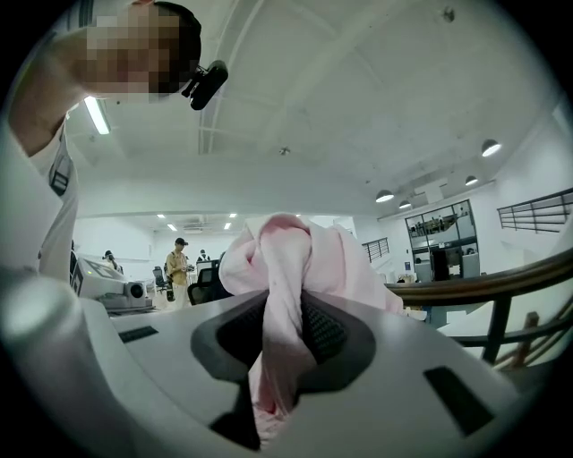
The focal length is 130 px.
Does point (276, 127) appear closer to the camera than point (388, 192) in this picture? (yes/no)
yes
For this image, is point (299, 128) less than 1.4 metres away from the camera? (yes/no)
no
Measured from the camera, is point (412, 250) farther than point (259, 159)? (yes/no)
yes
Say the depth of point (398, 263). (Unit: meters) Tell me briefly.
4.96 metres from the camera.
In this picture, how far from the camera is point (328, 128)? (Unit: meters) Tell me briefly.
That's 2.27 metres.
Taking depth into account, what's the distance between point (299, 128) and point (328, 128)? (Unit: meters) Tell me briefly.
I get 0.58 metres.
